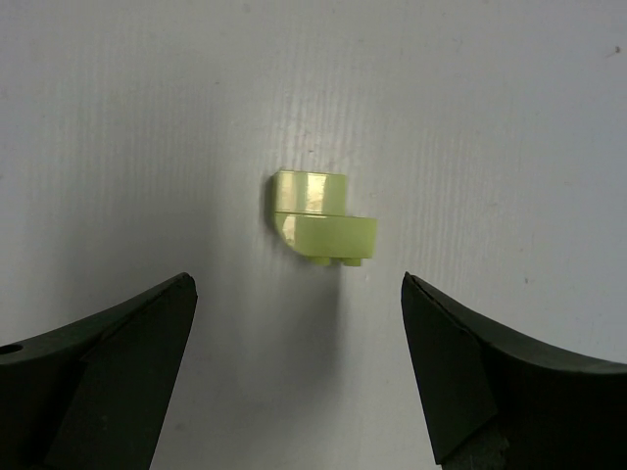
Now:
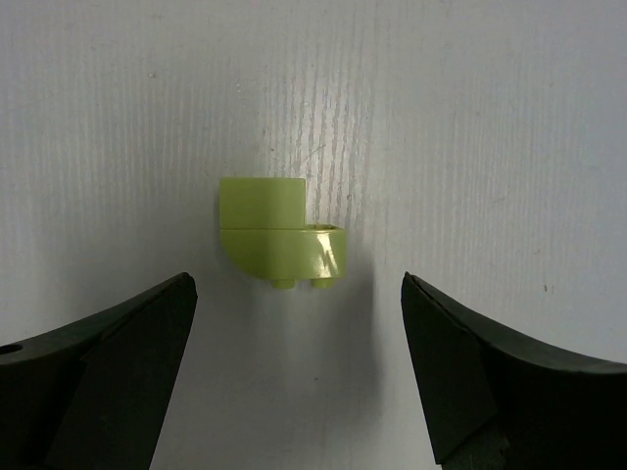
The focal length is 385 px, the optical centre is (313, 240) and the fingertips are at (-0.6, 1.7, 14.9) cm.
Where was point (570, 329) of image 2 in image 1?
[545, 316]
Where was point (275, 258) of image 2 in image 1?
[321, 238]
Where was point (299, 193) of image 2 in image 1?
[342, 186]
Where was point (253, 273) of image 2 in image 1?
[302, 251]
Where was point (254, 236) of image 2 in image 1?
[304, 220]
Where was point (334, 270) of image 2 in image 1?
[366, 252]
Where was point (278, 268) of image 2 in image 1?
[323, 248]
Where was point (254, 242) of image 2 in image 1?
[304, 225]
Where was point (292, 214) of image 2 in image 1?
[335, 204]
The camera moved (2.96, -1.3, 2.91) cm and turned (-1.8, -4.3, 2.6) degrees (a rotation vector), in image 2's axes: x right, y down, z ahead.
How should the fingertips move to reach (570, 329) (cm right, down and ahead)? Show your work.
Same point in image 1: (545, 316)
Lens distortion: small
With the camera's turn undone = (545, 316) rotated by (1.8, 4.3, -2.6) degrees = (588, 295)
Shift in y = 295 - 329 = -34 px
Pixels from centre = 295 - 240 = 55 px
Depth = (focal length × move down - pixels from centre × move ahead) / shift = (385 × (-1.3) - 55 × 2.91) / (-34) = (-500.5 - 160.05) / (-34) = -660.55 / (-34) = 19.4 cm
Right of the camera ≈ 13.1 cm
Down from the camera ≈ 4.5 cm
Offset = (right, down, depth) - fingertips = (13.1, 4.5, 19.4) - (-0.6, 1.7, 14.9) = (13.7, 2.8, 4.5) cm
Would the fingertips close on that exact spot? no
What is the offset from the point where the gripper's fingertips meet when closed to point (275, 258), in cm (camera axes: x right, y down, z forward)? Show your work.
Same point in image 1: (321, 238)
Lens distortion: small
With the camera's turn undone = (321, 238) rotated by (1.8, 4.3, -2.6) degrees = (350, 225)
Shift in x = 350 - 275 = 75 px
Pixels from centre = 350 - 313 = 37 px
Depth = (focal length × move right - pixels from centre × move ahead) / shift = (385 × 2.96 - 37 × 2.91) / 75 = (1139.6 - 107.67) / 75 = 1031.93 / 75 = 13.8 cm
Right of the camera = (x - centre x) × depth / focal length = (275 - 313) × 13.8 / 385 = -1.4 cm
Down from the camera = (y - centre y) × depth / focal length = (258 - 240) × 13.8 / 385 = 0.6 cm
Offset = (right, down, depth) - fingertips = (-1.4, 0.6, 13.8) - (-0.6, 1.7, 14.9) = (-0.8, -1.1, -1.1) cm
Would the fingertips close on that exact spot? maybe
